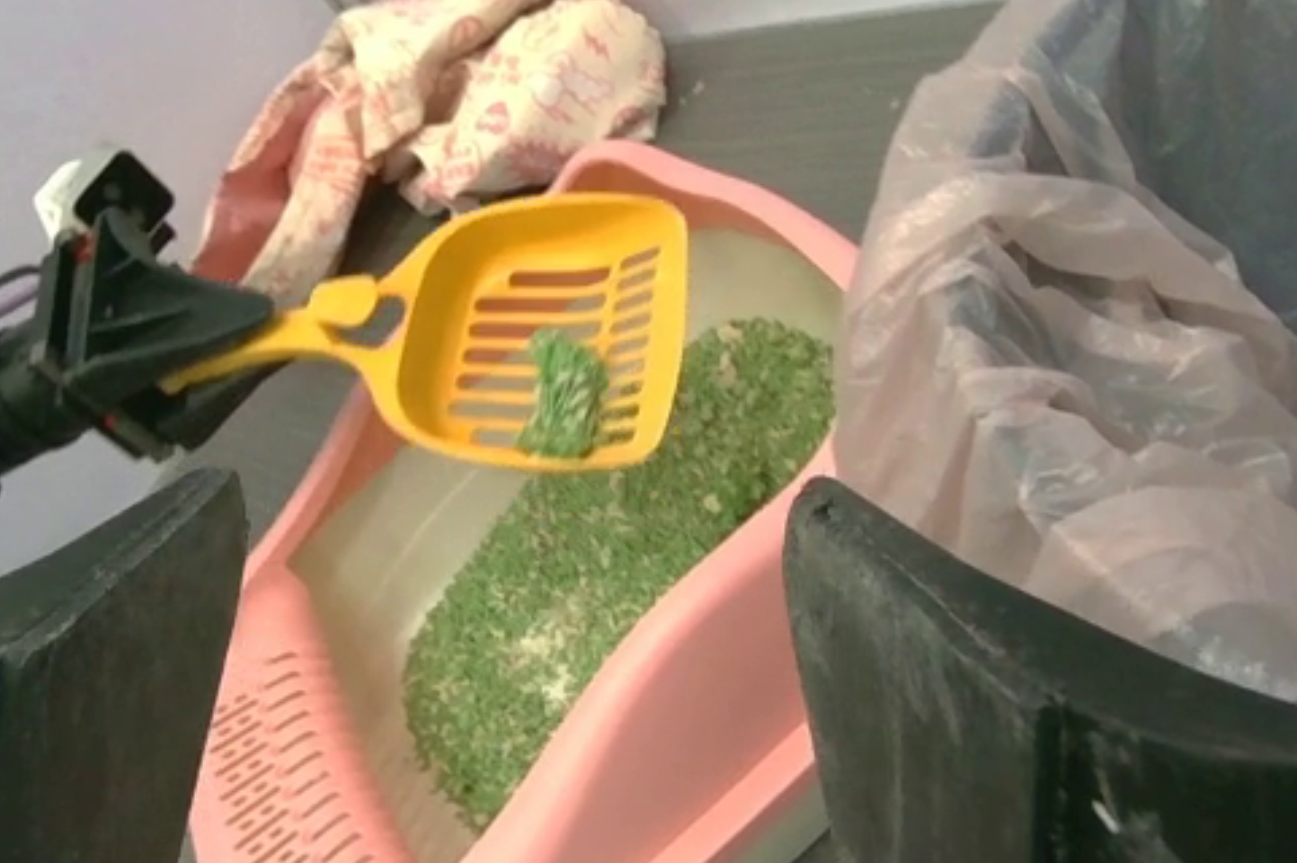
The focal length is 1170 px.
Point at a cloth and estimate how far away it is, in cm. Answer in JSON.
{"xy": [470, 82], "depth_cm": 83.2}
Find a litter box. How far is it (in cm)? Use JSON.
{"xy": [659, 813], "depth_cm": 36.1}
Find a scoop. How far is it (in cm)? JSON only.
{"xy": [564, 265], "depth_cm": 43.2}
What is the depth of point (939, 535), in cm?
20.0
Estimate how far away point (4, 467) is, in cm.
52.2
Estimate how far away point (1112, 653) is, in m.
0.09
